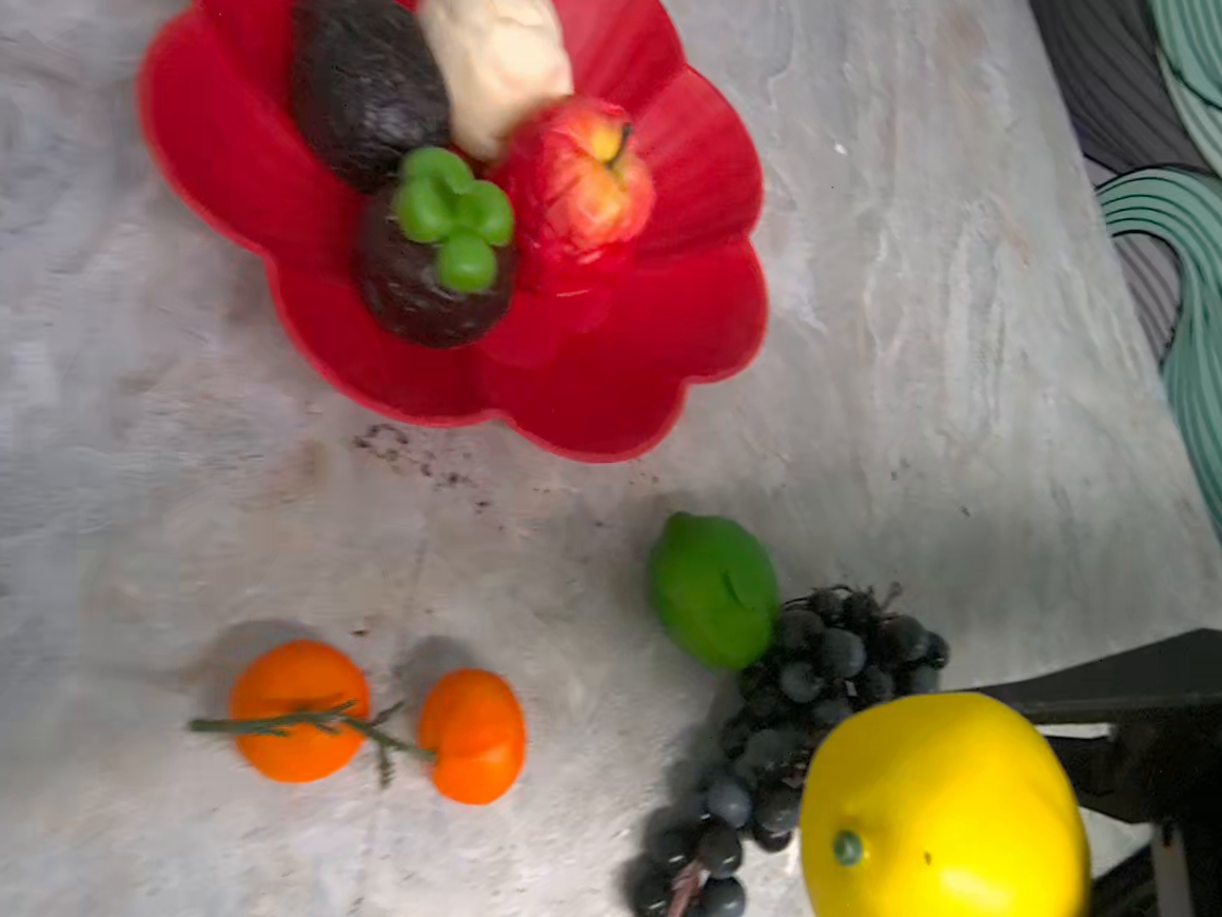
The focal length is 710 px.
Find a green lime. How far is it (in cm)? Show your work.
Location: (713, 590)
Endpoints: (650, 585), (781, 600)
Size in the image = sqrt((781 - 650)**2 + (600 - 585)**2) = 132 px
True size ~ 5.5 cm
Depth = focal length * true size / size in the image = 710 * 5.5 / 132 = 29.6 cm
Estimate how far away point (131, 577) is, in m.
0.24
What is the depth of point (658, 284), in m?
0.35
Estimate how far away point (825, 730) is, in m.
0.30
